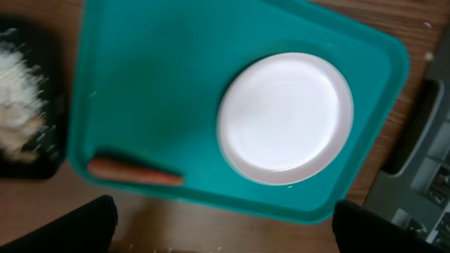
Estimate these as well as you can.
1. Is the carrot at (x=113, y=171) closer to the image's left edge than to its right edge?
yes
2. From the camera's perspective, should a hand pushing the carrot at (x=113, y=171) sideways toward the gripper start on its left or right side?
left
